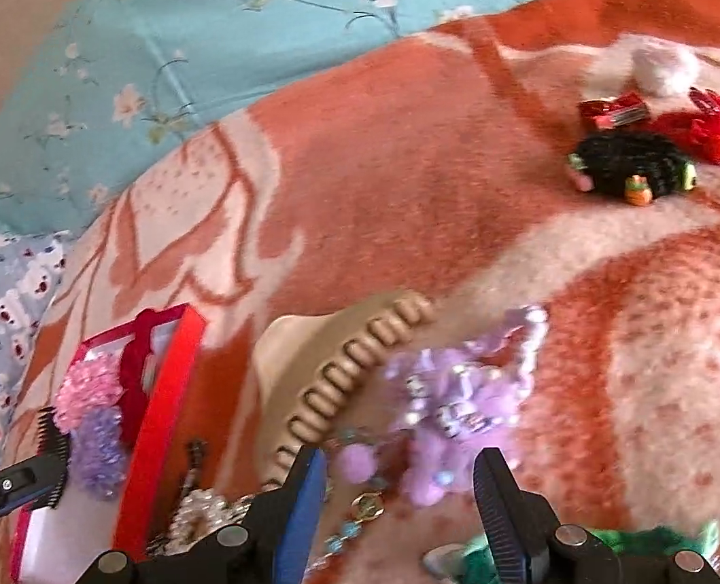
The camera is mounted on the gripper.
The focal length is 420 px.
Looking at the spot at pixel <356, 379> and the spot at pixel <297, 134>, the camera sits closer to the spot at pixel <356, 379>.
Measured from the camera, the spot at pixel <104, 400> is 32 centimeters away.
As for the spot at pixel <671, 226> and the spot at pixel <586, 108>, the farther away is the spot at pixel <586, 108>.
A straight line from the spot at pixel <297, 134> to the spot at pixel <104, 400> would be 33 centimeters long.
